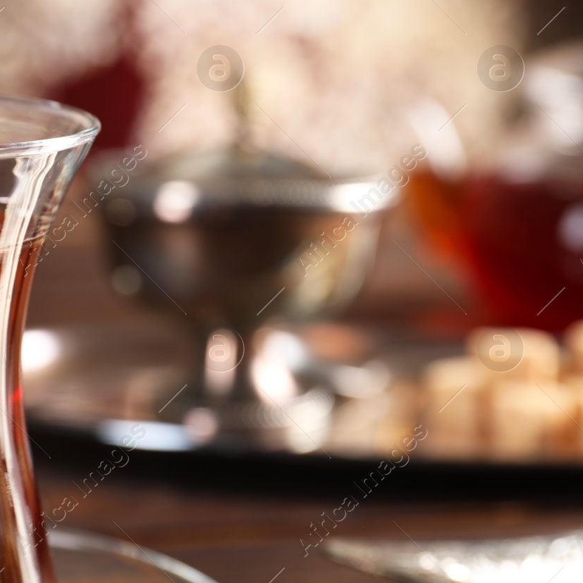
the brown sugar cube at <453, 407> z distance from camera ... 0.315 m
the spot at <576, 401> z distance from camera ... 0.311 m
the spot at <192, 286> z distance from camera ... 0.342 m
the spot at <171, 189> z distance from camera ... 0.345 m
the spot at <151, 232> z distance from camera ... 0.345 m
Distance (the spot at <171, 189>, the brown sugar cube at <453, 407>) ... 0.072 m
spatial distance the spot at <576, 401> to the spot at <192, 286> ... 0.078 m
